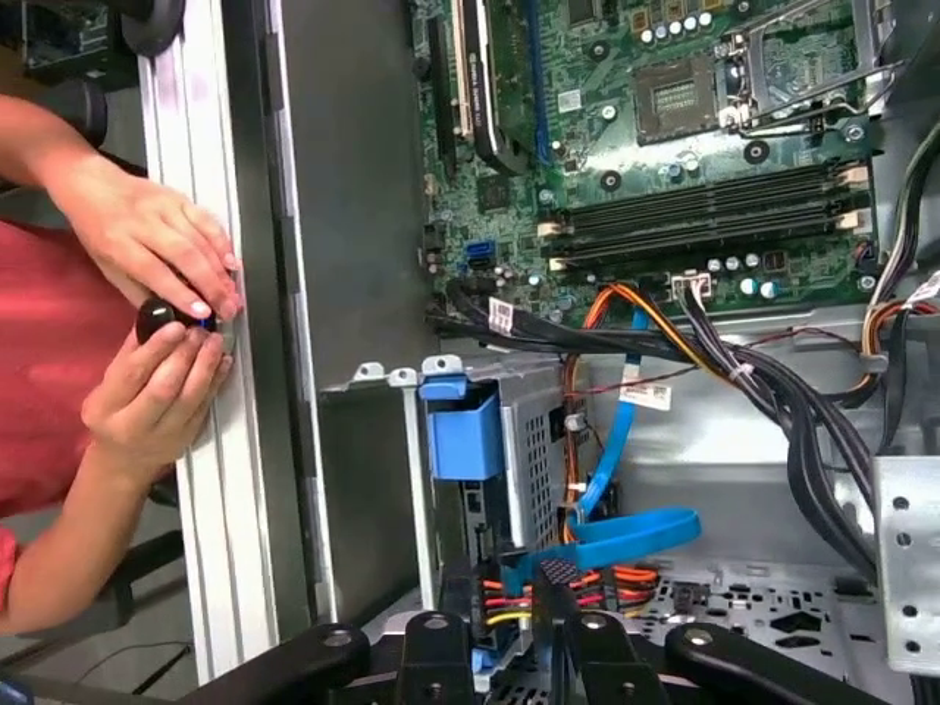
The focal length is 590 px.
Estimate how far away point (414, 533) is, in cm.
34.0
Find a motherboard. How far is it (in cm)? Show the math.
Position in the image: (657, 146)
Edge pixels: (425, 164), (872, 150)
Apparent size = √((872 - 425)² + (164 - 150)²) = 447 px
True size ≈ 24.7 cm
Depth = focal length × true size / apparent size = 590 × 24.7 / 447 = 32.6 cm
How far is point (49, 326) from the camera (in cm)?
61.7
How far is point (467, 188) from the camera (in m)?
0.371
